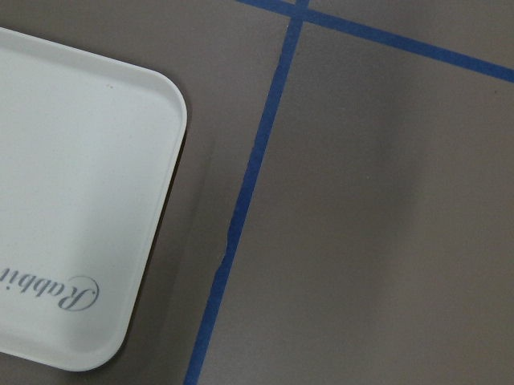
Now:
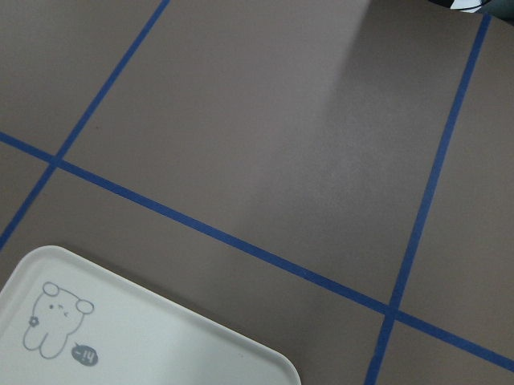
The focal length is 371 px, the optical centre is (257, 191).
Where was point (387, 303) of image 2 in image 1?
[294, 3]
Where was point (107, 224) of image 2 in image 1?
out of view
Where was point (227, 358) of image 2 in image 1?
[93, 91]
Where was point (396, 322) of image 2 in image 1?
[305, 23]
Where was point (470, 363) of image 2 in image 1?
[395, 61]
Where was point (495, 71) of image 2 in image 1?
out of view
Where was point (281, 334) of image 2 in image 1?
[160, 55]
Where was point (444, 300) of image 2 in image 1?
out of view
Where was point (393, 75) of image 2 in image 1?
out of view
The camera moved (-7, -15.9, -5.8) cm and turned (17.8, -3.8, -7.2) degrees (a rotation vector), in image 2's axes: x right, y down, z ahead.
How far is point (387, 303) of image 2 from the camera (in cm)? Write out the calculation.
Same point in image 1: (294, 3)
Lens distortion: small
Without the rotation = (294, 3) rotated by (-17.8, 3.8, 7.2) degrees = (329, 137)
Shift in y = 137 - 303 = -166 px
Pixels from centre = 137 - 191 = -54 px
Depth = (focal length × move down - pixels from centre × move ahead) / shift = (371 × (-15.9) - (-54) × (-5.8)) / (-166) = (-5898.9 - 313.2) / (-166) = -6212.1 / (-166) = 37.4 cm
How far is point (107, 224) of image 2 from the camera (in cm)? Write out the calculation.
Same point in image 1: out of view, so can't triangulate
Estimated depth ≈ 40.4 cm
